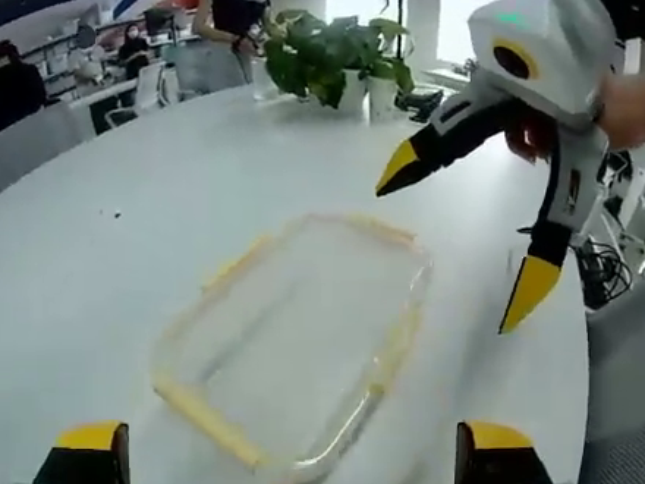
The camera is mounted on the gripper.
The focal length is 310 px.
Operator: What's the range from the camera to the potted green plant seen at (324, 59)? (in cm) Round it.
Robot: Approx. 62 centimetres
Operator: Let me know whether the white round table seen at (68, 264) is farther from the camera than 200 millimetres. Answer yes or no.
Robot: Yes
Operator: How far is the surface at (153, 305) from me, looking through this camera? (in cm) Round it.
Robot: Approx. 25 centimetres
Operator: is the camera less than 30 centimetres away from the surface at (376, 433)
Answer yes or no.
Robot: Yes
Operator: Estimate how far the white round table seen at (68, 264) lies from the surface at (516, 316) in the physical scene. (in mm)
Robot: Approx. 453 millimetres
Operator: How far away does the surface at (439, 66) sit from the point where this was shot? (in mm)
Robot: Approx. 4407 millimetres
